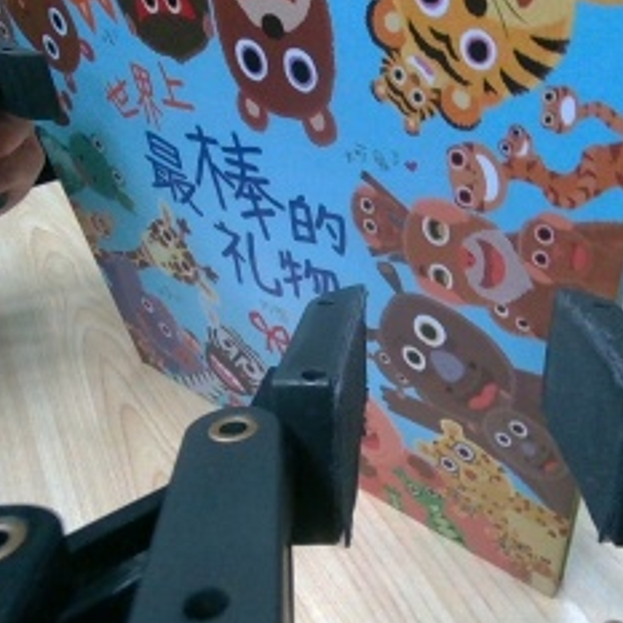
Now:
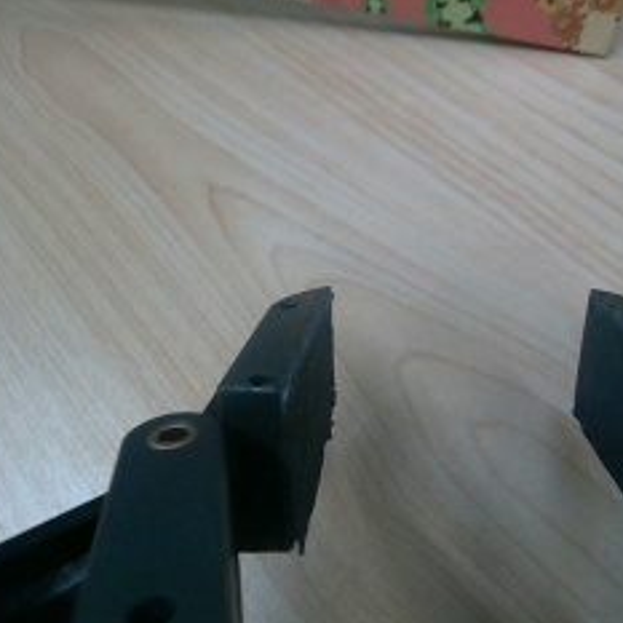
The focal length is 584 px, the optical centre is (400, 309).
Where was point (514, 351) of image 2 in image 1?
out of view
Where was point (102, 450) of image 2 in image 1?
out of view
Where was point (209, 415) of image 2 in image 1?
on the gripper
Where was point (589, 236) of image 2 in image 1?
out of view
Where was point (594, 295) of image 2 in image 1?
on the gripper
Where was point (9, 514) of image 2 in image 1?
out of view
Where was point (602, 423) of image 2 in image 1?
on the gripper
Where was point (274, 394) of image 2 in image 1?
on the gripper
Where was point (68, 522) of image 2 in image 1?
on the gripper
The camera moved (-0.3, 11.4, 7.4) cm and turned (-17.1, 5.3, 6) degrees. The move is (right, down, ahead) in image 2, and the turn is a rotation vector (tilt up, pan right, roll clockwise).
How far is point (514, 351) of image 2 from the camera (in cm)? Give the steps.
Same point in image 1: out of view, so can't triangulate
Estimated depth ≈ 12.6 cm
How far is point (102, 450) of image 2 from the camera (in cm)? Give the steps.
Same point in image 1: out of view, so can't triangulate
Estimated depth ≈ 12.1 cm
